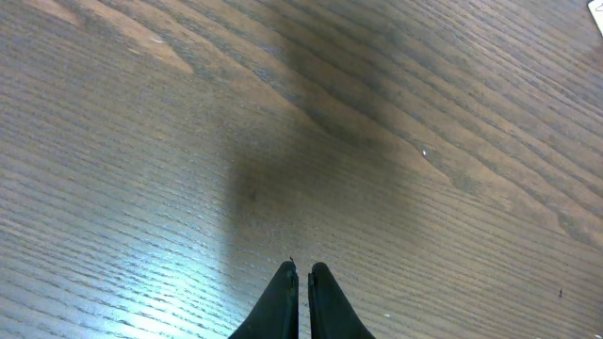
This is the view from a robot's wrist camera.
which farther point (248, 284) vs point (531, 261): Point (531, 261)
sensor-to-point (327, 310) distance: 2.5 in
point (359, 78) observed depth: 7.2 in
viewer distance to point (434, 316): 6.9 in
